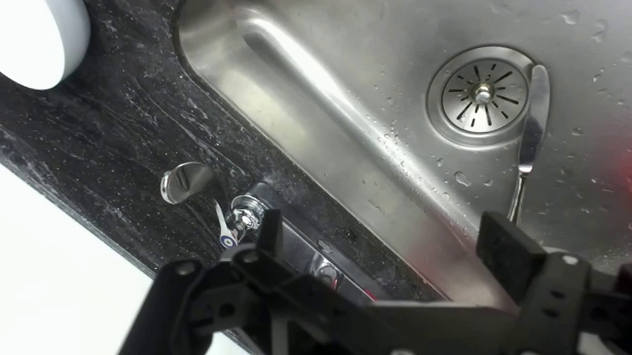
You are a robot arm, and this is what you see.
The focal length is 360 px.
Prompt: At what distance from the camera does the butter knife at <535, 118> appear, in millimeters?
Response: I'd estimate 377 millimeters.

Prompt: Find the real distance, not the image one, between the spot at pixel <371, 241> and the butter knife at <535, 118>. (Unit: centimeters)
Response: roughly 21.5 centimeters

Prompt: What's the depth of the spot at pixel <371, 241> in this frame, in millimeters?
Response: 363 millimeters from the camera.

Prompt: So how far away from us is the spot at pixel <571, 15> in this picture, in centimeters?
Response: Estimated at 32.0 centimeters.

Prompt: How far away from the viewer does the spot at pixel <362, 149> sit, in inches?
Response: 16.9 inches, roughly.

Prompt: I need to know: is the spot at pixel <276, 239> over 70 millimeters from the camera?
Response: Yes.

